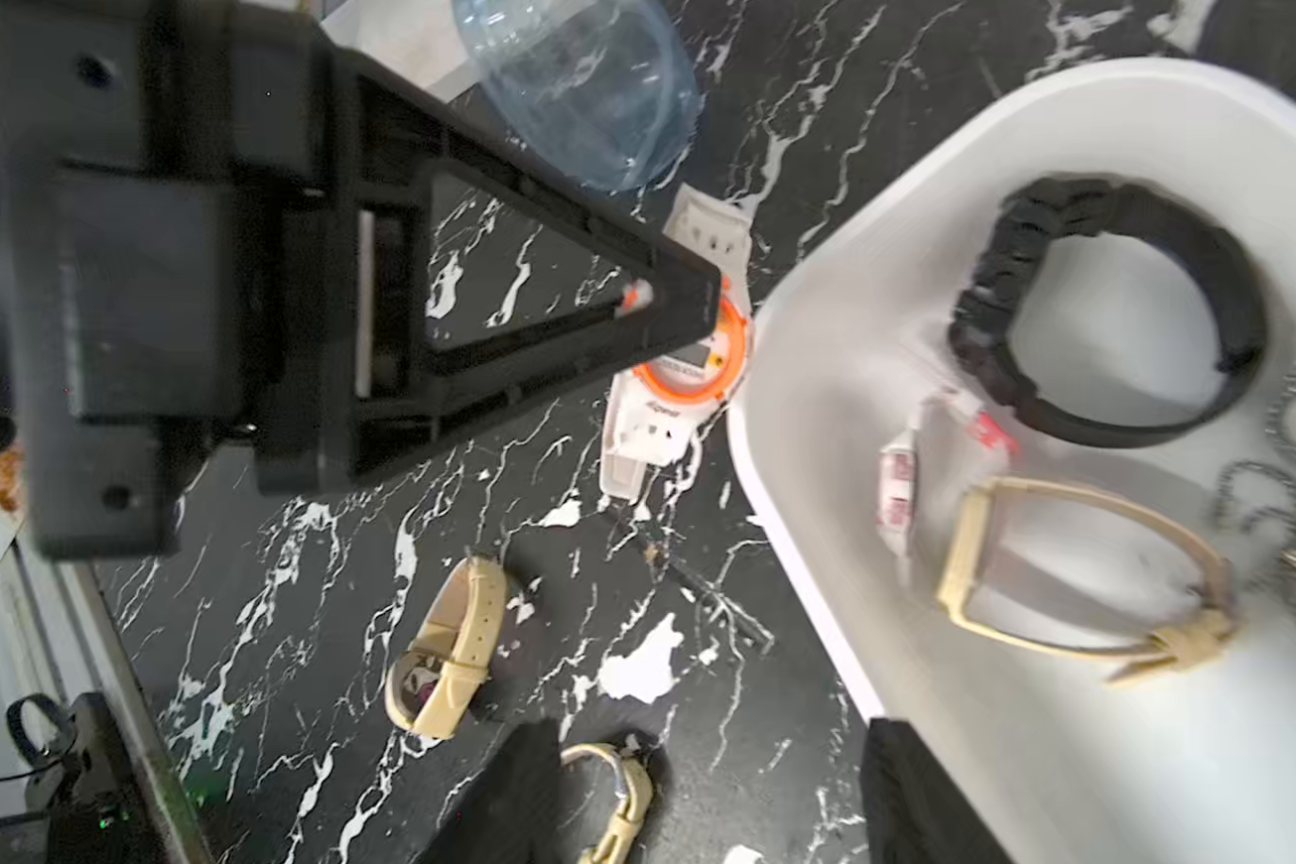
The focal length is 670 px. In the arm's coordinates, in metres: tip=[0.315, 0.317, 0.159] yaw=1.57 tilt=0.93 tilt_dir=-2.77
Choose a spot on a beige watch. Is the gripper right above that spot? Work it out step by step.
Beige watch: at (440, 671)
Going straight down, the gripper lands at: (917, 702)
Error right in the image ≈ -0.197 m
Error up in the image ≈ 0.005 m
Image right, in the arm's axes = (cos(yaw), sin(yaw)) = (cos(1.57), sin(1.57)) = (0.001, 1.000)
Image up, in the arm's axes = (-sin(yaw), cos(yaw)) = (-1.000, 0.001)
Move = error right × image right + error up × image up = -0.197 × (0.001, 1.000) + 0.005 × (-1.000, 0.001) = (-0.005, -0.197) m
New position = tip + move = (0.315, 0.317) + (-0.005, -0.197) = (0.310, 0.120) m
Length of the move = √((-0.005)² + (-0.197)²) = 0.197 m
Lined up (within 0.02 m)? 0.197 ≥ 0.02, so no
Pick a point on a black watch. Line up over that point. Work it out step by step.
Black watch: at (1062, 207)
Going straight down, the gripper lands at: (917, 702)
Error right in the image ≈ 0.064 m
Error up in the image ≈ 0.131 m
Image right, in the arm's axes = (cos(yaw), sin(yaw)) = (cos(1.57), sin(1.57)) = (0.001, 1.000)
Image up, in the arm's axes = (-sin(yaw), cos(yaw)) = (-1.000, 0.001)
Move = error right × image right + error up × image up = 0.064 × (0.001, 1.000) + 0.131 × (-1.000, 0.001) = (-0.131, 0.064) m
New position = tip + move = (0.315, 0.317) + (-0.131, 0.064) = (0.184, 0.381) m
Length of the move = √((-0.131)² + 0.064²) = 0.146 m
Lined up before moving (within 0.02 m)? 0.146 ≥ 0.02, so no
